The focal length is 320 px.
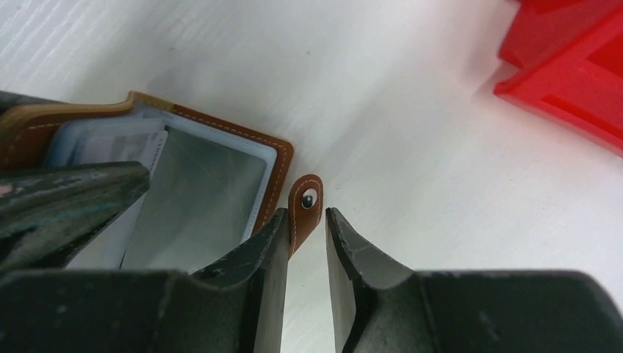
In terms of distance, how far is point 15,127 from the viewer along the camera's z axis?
0.07 meters

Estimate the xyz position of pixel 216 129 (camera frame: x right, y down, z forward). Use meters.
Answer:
(-0.043, -0.022, 0.146)

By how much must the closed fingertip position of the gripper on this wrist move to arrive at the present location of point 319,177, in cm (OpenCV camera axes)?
(0.7, -1.7, 1.2)

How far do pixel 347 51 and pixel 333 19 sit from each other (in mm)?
15

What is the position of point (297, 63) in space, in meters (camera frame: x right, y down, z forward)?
(-0.006, -0.053, 0.147)

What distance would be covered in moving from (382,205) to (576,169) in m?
0.12

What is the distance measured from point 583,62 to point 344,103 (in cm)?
9.3

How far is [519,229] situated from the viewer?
0.19 m

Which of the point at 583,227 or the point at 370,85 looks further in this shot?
the point at 583,227

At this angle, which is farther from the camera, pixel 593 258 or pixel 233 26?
pixel 593 258

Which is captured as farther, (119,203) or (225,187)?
(225,187)

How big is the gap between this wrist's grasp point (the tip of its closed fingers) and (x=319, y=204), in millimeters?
13

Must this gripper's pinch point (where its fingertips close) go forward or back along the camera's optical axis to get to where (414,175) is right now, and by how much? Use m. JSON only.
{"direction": "forward", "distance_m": 0.020}

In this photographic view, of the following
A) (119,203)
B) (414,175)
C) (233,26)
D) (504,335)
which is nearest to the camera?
(504,335)

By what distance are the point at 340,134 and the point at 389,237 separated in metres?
0.06

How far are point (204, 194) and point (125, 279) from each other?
0.403 feet

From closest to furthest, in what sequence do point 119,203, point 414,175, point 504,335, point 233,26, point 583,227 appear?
point 504,335 < point 119,203 < point 233,26 < point 414,175 < point 583,227

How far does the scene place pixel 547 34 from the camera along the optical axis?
13.0 centimetres

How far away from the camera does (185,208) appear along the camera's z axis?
15.2 cm

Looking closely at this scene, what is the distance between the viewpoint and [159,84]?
0.458 feet

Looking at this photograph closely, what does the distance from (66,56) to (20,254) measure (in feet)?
0.34

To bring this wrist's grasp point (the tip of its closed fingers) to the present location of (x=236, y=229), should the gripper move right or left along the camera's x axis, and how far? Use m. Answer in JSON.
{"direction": "left", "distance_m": 0.035}

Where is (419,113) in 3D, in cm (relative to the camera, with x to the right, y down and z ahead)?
(5.6, -3.3, 16.2)

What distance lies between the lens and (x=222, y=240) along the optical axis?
0.16 metres

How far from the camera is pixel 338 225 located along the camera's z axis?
0.378 feet

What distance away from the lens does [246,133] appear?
15.0 cm

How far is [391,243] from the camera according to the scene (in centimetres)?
17.7
